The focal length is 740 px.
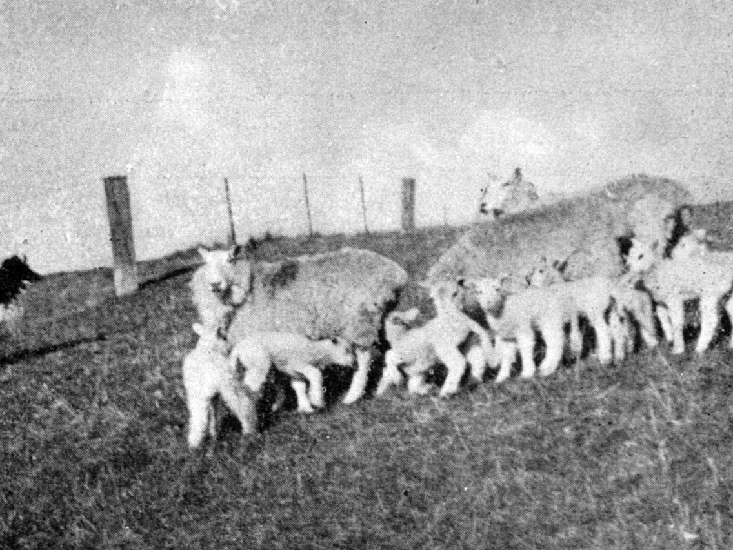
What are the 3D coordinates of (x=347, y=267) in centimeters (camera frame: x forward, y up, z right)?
(1057, 11, -27)

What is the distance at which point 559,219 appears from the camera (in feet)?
38.6

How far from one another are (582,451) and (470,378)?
100 inches

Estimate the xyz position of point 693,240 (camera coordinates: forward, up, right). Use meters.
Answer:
(9.32, 0.43, 4.12)

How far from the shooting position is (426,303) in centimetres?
1379

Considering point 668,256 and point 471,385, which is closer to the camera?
point 471,385

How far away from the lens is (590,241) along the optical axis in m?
11.5

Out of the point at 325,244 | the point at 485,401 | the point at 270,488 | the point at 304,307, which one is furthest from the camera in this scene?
the point at 325,244

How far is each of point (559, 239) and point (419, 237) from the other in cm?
1111

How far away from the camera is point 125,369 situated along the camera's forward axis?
11614mm

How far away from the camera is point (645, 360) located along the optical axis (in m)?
8.63

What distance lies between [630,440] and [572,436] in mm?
526

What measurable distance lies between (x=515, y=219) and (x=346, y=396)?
4728mm

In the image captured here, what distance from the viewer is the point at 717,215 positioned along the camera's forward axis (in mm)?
20203

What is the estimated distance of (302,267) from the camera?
10.6 m

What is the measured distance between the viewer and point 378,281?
10407mm

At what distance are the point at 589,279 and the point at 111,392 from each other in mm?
6595

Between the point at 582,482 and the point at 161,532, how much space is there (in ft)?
11.1

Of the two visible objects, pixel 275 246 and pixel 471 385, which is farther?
pixel 275 246

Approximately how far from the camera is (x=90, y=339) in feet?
48.7

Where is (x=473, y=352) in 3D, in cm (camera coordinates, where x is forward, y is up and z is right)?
(888, -93, 128)

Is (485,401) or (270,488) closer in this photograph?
(270,488)

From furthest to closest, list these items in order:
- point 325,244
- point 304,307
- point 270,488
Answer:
1. point 325,244
2. point 304,307
3. point 270,488
